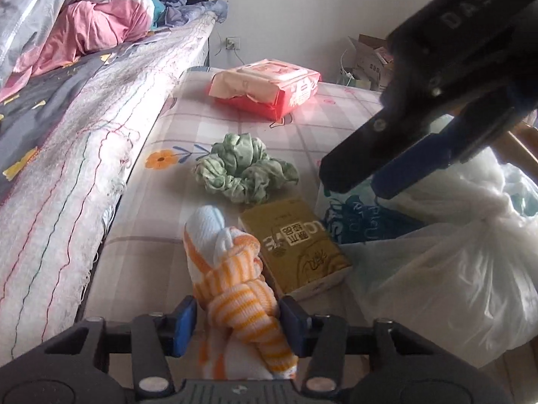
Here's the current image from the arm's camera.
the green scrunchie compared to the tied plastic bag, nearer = the tied plastic bag
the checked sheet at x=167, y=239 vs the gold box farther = the checked sheet
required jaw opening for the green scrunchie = 7.3cm
